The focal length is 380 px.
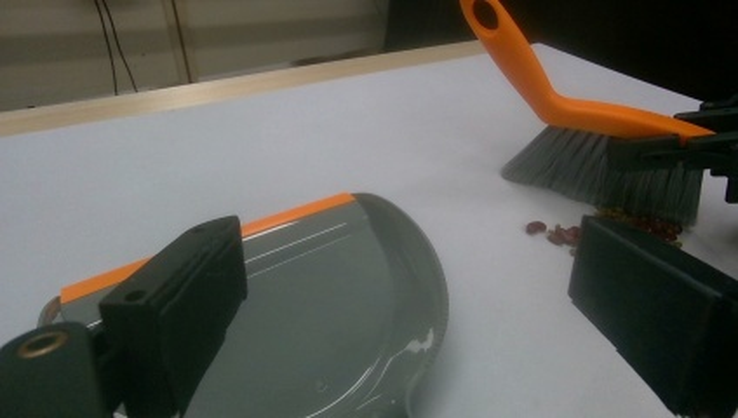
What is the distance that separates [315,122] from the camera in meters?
0.360

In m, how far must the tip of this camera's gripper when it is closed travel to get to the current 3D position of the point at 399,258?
0.115

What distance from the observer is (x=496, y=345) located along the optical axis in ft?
0.645

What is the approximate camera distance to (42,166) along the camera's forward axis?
271 mm

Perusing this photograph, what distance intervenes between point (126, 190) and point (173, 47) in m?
1.239

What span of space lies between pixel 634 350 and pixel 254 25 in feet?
5.164

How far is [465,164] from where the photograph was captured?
32.9 cm

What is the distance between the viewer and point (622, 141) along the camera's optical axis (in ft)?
0.847

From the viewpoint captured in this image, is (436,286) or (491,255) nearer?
(436,286)

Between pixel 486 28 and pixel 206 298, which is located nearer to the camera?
pixel 206 298

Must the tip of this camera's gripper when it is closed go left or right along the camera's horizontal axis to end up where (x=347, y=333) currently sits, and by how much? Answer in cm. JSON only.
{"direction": "left", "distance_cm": 2.1}

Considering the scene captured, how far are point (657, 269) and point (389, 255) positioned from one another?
0.170 metres

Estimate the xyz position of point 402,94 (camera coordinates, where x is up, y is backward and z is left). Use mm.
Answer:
(130, -429, -38)

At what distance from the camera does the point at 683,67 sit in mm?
789

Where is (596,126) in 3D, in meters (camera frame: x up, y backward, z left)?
(0.058, -0.263, -0.159)

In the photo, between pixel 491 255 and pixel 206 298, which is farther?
pixel 491 255

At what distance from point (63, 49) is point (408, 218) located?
4.333ft

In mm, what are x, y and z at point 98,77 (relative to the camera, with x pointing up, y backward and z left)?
(406, -1154, 836)

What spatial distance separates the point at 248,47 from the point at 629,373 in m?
1.537

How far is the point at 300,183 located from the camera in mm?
286

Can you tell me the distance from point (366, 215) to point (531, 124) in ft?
0.819

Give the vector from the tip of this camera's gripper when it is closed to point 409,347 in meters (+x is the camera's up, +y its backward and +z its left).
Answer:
(-0.063, -0.077, -0.011)

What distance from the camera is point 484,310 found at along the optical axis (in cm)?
21.3

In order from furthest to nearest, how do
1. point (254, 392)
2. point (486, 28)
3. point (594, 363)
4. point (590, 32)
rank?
point (590, 32) > point (486, 28) > point (594, 363) > point (254, 392)

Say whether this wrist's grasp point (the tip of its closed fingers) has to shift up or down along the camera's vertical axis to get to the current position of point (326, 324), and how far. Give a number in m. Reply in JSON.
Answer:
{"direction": "down", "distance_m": 0.052}

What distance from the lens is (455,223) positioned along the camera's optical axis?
268 mm

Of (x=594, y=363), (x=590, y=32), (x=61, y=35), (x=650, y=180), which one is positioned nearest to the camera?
(x=594, y=363)
